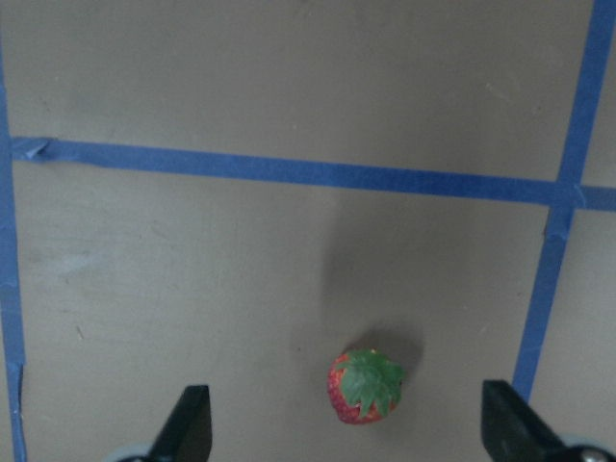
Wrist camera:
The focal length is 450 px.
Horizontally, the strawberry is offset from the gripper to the right.
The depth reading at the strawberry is 184 mm.
